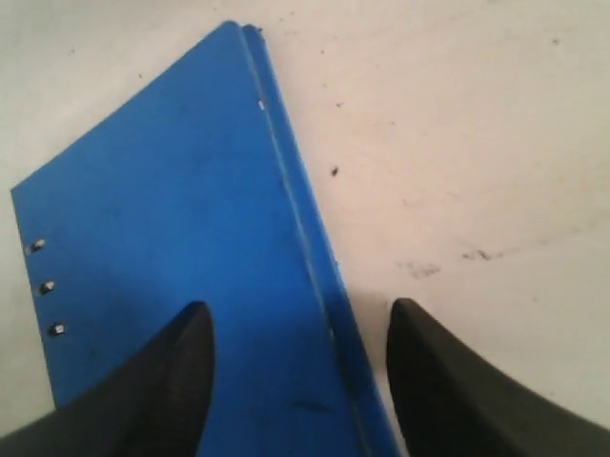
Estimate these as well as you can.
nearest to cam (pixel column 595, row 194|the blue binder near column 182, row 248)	pixel column 595, row 194
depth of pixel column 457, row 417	7.7 cm
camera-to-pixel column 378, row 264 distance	12.7 cm
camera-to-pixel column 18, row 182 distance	25.5 cm
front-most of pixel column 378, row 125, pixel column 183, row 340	pixel column 183, row 340
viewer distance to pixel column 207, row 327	10.8 cm
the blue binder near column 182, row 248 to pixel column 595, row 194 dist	12.4 cm
